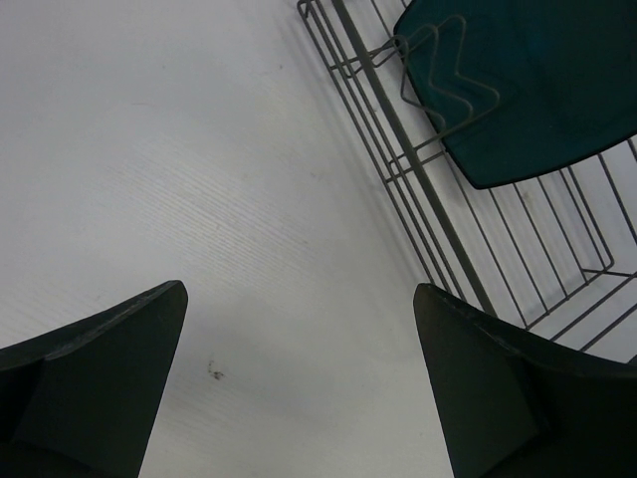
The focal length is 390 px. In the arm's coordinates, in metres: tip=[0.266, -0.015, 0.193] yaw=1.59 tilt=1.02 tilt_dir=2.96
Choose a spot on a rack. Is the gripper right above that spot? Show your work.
Rack: at (535, 249)
Where the gripper would land: (238, 287)
Gap right in the image ≈ 0.301 m
Gap up in the image ≈ 0.041 m
Image right, in the arm's axes = (cos(yaw), sin(yaw)) = (cos(1.59), sin(1.59)) = (-0.019, 1.000)
Image up, in the arm's axes = (-sin(yaw), cos(yaw)) = (-1.000, -0.019)
Move = gap right · image right + gap up · image up = 0.301 · (-0.019, 1.000) + 0.041 · (-1.000, -0.019) = (-0.047, 0.300) m
Target = tip + move = (0.266, -0.015) + (-0.047, 0.300) = (0.219, 0.285) m
Distance to move = √((-0.047)² + 0.300²) = 0.304 m
Lined up (within 0.02 m)? 0.304 ≥ 0.02, so no
